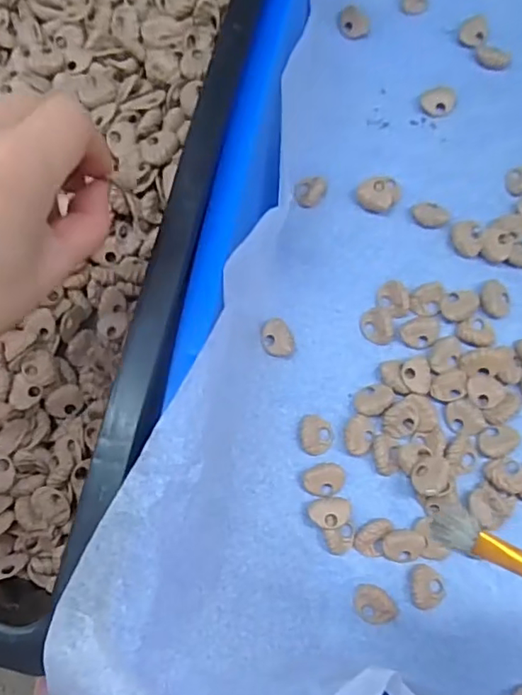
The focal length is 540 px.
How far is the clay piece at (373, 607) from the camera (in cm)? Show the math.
Opposite edges: (354, 606), (397, 606)
True size ≈ 2.4 cm
Apparent size = 397 - 354 = 43 px
Depth = focal length * true size / apparent size = 540 * 2.4 / 43 = 30.1 cm
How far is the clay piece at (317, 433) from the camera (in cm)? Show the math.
Opposite edges: (314, 415), (314, 456)
True size ≈ 2.4 cm
Apparent size = 456 - 415 = 41 px
Depth = focal length * true size / apparent size = 540 * 2.4 / 41 = 31.6 cm
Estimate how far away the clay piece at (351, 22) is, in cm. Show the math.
Opposite edges: (353, 5), (353, 40)
True size ≈ 2.5 cm
Apparent size = 40 - 5 = 35 px
Depth = focal length * true size / apparent size = 540 * 2.5 / 35 = 38.6 cm
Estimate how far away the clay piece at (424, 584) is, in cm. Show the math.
Opposite edges: (426, 565), (426, 610)
True size ≈ 2.5 cm
Apparent size = 610 - 565 = 45 px
Depth = focal length * true size / apparent size = 540 * 2.5 / 45 = 30.0 cm
